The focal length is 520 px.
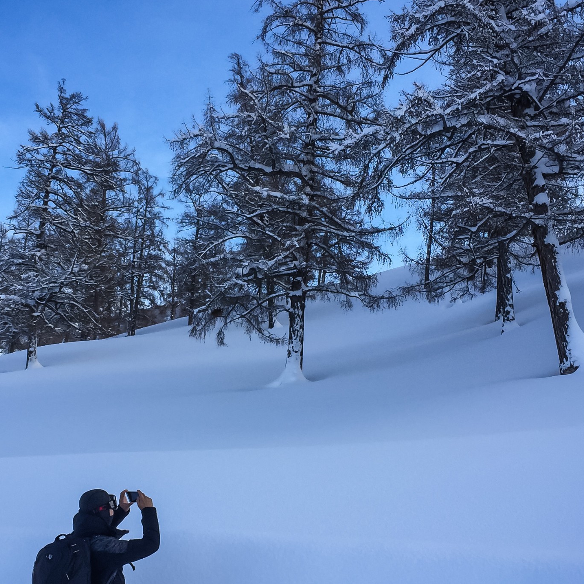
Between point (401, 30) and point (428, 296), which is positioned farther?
point (428, 296)

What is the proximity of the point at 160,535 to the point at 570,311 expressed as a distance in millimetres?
7340

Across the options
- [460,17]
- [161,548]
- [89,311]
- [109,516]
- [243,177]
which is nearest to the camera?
[109,516]

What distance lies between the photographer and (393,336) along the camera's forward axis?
2032 centimetres

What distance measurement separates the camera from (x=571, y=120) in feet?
27.1

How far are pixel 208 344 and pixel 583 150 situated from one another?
15.7m

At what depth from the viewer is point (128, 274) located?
31293mm

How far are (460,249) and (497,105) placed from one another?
5.70 meters

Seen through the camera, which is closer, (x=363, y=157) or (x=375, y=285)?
(x=363, y=157)

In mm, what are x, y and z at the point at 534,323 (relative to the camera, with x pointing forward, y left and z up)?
(13205, -5880, -820)

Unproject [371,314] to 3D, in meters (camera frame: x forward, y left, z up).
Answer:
(25.40, -3.76, -1.17)

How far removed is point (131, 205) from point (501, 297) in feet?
48.5

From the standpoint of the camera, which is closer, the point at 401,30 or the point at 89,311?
the point at 401,30

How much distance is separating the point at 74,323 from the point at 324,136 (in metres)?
11.5

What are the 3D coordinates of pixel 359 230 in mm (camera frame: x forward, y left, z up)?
(13202, -1621, 1476)

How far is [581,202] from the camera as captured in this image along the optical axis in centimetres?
1220

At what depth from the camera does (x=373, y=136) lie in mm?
8811

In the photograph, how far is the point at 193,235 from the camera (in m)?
24.8

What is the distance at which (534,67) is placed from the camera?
29.7ft

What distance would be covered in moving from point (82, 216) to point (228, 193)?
976 cm

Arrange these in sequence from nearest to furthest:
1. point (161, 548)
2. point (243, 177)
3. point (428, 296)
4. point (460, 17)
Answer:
point (161, 548)
point (460, 17)
point (243, 177)
point (428, 296)

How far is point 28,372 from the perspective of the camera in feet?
52.1

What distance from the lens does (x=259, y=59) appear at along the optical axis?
43.3 ft
